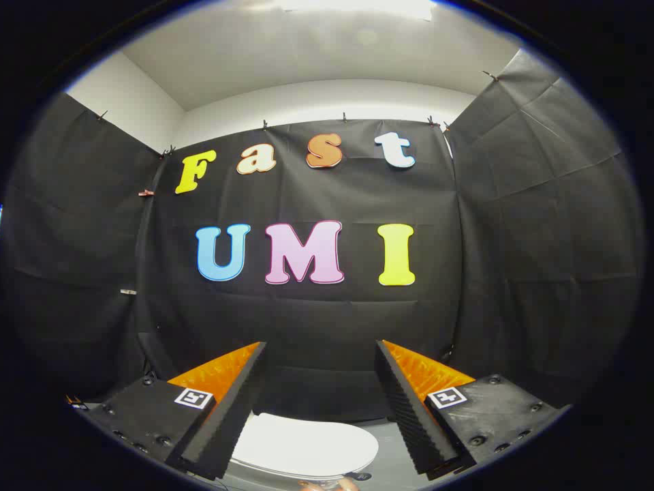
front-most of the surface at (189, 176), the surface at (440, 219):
The surface at (440, 219)
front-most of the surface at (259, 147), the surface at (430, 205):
The surface at (430, 205)
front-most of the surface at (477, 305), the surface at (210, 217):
The surface at (477, 305)
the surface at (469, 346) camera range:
0.71 m
